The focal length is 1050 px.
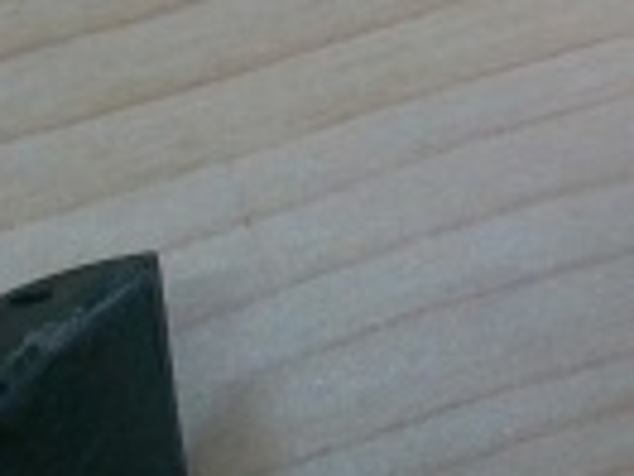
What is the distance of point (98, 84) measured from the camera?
12.8cm

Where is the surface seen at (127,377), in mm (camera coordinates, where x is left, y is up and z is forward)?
(13, -10, 83)

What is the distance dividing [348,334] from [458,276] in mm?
13

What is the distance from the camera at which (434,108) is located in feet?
0.386

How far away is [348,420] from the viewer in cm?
10.4

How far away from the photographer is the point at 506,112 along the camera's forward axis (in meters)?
0.115

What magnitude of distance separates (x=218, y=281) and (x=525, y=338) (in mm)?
33

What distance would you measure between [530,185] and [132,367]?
4.8cm

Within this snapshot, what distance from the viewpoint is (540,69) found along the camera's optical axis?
0.117m

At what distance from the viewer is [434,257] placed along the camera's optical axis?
11.0 cm

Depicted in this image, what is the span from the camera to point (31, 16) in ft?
0.437

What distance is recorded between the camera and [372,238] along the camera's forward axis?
0.112m

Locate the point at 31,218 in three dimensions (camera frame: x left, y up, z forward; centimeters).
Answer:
(2.9, 0.2, 12.2)

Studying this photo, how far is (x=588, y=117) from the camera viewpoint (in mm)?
113

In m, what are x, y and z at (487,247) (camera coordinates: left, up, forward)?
(-0.018, -0.001, 0.109)
